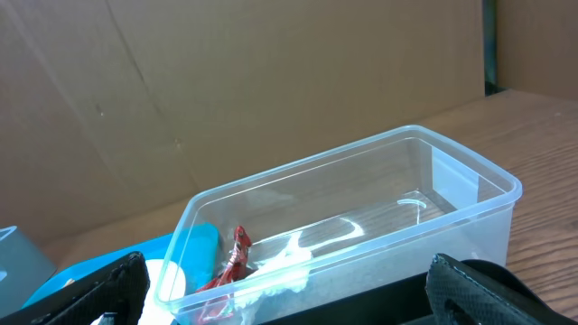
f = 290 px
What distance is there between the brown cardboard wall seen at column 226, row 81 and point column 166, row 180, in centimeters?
~25 centimeters
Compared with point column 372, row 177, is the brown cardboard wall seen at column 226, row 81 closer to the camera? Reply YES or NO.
NO
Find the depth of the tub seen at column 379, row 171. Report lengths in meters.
Looks like 0.40 meters.
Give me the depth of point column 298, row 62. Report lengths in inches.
22 inches.
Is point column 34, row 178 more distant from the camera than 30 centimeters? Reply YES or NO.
YES
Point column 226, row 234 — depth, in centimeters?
Depth: 41 centimeters.
